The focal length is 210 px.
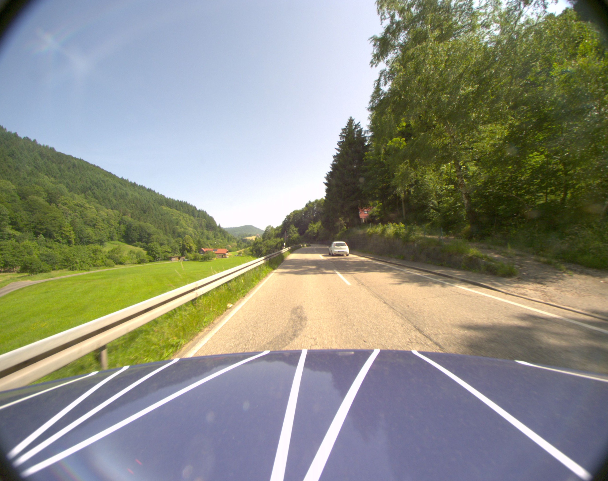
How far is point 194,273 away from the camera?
70227 millimetres

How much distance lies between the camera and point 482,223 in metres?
14.0

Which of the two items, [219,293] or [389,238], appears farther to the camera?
[389,238]

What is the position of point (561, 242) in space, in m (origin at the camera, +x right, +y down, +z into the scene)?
(10.41, -0.02, 8.67)

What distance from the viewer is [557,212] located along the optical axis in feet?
35.4

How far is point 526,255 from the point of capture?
9.35 meters

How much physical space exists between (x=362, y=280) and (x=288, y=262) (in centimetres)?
908

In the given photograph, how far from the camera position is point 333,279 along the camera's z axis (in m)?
9.14

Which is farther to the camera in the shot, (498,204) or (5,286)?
(5,286)

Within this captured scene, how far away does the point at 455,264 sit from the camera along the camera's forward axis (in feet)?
32.8

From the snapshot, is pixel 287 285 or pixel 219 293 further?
pixel 287 285

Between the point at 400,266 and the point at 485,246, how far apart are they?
452 cm

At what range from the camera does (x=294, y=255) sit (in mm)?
23893

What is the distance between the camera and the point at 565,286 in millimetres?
6055

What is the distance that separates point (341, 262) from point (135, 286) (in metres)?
56.8

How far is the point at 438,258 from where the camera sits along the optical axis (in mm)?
11217

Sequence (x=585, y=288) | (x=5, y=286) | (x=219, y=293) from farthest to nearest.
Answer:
(x=5, y=286) → (x=585, y=288) → (x=219, y=293)

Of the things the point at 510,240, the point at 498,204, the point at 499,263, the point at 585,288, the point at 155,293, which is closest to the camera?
the point at 585,288

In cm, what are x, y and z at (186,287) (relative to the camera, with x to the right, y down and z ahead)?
(-2576, 965, 4637)

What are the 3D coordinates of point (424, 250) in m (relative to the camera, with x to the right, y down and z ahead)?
(7.11, 0.48, 12.71)

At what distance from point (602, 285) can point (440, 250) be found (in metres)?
5.41

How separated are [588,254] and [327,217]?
71.2 metres

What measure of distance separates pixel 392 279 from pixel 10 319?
49913 mm
